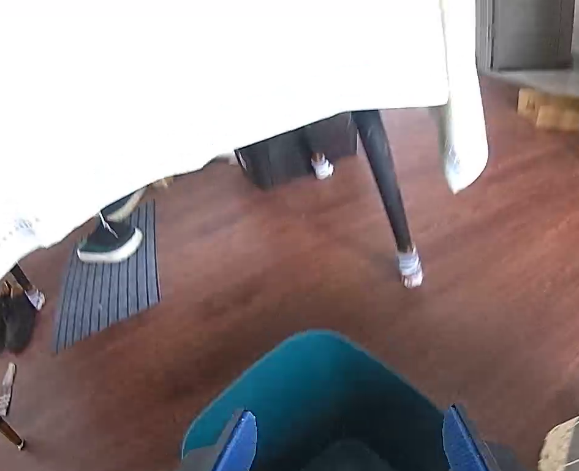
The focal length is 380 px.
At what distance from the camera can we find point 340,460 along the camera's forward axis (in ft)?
1.701

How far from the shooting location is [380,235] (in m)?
0.924

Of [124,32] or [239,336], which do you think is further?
[239,336]

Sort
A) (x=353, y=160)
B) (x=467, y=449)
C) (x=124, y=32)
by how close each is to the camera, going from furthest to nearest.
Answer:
1. (x=353, y=160)
2. (x=124, y=32)
3. (x=467, y=449)

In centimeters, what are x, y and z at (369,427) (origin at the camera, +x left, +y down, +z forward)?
(-11.1, 27.3, 47.9)

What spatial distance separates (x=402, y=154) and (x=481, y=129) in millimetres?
773

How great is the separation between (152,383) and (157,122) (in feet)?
1.917

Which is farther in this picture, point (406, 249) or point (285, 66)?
point (406, 249)

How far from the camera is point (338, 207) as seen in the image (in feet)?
3.459

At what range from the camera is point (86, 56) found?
320 mm

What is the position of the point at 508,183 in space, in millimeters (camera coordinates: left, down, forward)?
(-647, -185, 995)

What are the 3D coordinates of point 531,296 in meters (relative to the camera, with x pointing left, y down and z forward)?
(-0.514, 0.112, 0.677)

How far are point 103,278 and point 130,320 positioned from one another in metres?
0.256

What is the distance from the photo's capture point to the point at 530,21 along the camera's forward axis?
68.72 inches

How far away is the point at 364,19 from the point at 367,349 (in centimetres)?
56.5

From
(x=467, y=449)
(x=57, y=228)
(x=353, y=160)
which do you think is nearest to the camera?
(x=467, y=449)

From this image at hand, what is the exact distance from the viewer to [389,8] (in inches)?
14.78

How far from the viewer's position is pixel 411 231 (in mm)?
911

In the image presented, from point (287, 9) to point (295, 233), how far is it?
2.265 ft

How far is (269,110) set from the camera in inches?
16.41

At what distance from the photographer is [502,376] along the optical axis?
22.09 inches

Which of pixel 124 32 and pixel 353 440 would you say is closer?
pixel 124 32

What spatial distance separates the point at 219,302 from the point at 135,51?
643 mm
